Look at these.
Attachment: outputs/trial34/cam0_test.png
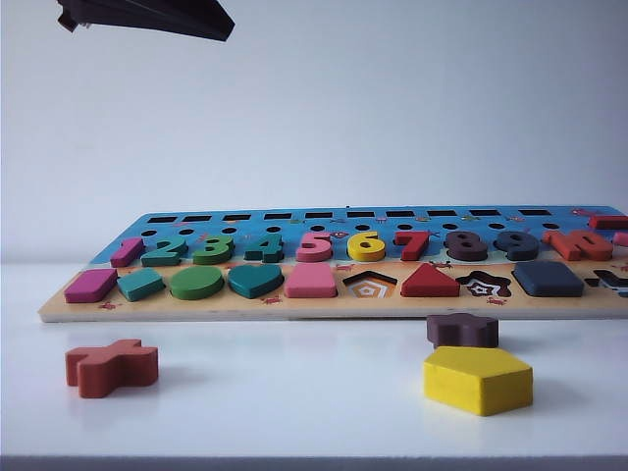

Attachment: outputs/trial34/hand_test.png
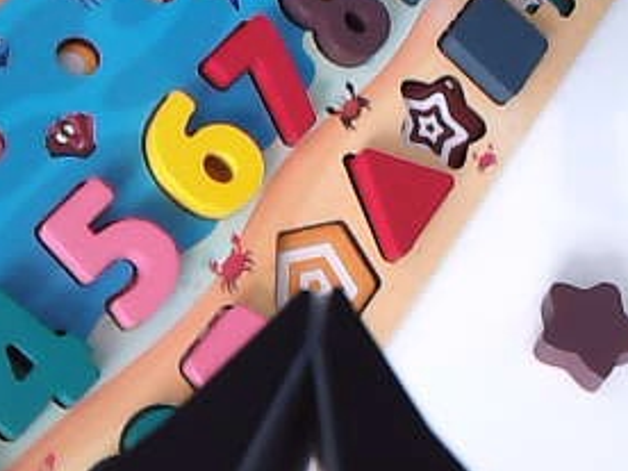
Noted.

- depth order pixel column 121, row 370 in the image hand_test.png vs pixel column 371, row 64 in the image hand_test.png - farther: pixel column 371, row 64 in the image hand_test.png
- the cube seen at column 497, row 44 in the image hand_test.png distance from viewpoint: 0.35 metres
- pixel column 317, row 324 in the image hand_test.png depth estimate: 0.11 metres
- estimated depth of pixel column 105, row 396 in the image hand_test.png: 0.27 metres
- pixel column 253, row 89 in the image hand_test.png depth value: 0.31 metres
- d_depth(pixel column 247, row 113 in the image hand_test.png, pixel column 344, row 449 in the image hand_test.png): 0.23 metres
